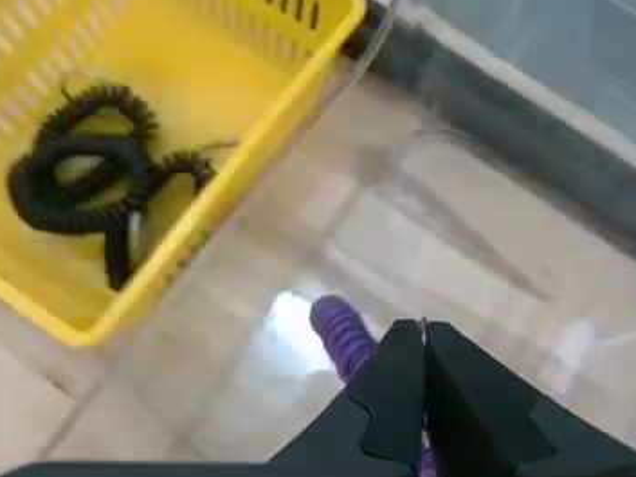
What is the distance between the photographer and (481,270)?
0.778 ft

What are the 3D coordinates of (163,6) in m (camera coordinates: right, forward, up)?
(-0.068, 0.265, 0.103)

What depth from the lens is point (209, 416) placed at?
8.58 inches

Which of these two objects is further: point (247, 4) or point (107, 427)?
point (247, 4)

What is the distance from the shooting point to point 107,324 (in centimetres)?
16.9

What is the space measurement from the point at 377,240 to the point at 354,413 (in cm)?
17.4

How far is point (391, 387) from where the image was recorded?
7.6cm

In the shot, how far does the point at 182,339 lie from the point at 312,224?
6.8cm

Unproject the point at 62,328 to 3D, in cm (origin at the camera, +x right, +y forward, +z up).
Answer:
(-7.2, 17.1, -2.5)

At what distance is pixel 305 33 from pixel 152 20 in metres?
0.074

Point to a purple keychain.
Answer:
[341,332]

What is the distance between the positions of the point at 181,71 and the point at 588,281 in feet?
0.640

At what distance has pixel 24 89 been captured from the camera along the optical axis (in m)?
0.238

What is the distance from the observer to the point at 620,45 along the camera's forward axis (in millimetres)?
263

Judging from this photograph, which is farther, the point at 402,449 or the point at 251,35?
the point at 251,35

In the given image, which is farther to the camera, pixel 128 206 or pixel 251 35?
pixel 251 35

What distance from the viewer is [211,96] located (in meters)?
0.255

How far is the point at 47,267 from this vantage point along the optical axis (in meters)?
0.231
